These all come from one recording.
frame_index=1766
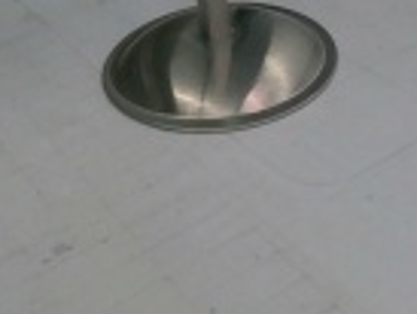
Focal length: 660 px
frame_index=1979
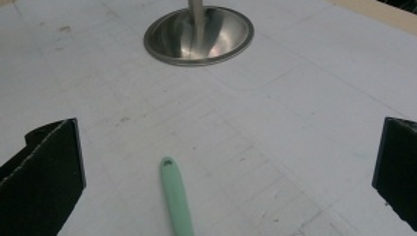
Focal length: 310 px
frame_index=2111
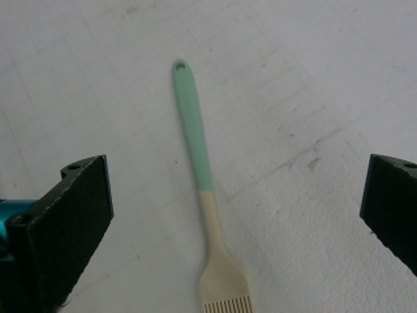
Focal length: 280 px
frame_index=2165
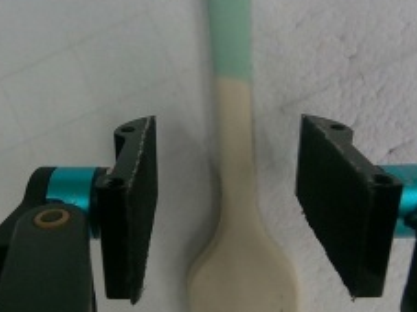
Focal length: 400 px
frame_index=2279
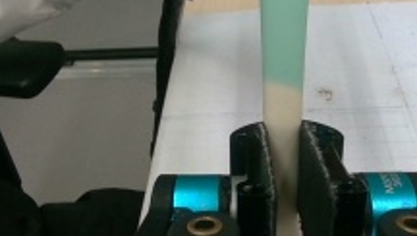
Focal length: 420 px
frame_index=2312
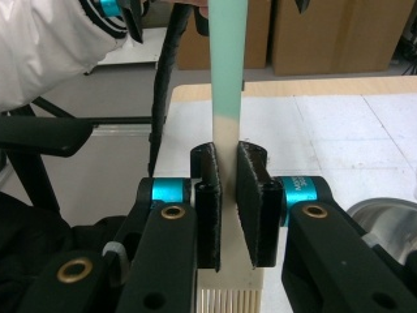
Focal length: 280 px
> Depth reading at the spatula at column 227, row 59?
Approx. 0.09m
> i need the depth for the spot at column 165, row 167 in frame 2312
Approx. 0.44m
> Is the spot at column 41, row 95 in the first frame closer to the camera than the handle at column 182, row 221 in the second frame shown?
No
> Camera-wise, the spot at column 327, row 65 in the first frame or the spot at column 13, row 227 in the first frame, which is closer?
The spot at column 13, row 227 in the first frame
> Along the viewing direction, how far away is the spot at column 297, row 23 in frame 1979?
Approx. 0.41m
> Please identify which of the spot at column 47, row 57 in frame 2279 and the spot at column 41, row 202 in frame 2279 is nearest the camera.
The spot at column 47, row 57 in frame 2279
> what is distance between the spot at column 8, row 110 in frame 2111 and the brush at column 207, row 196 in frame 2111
Approx. 0.18m
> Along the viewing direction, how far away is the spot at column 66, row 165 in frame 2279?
Approx. 1.24m
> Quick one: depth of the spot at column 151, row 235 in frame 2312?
Approx. 0.06m
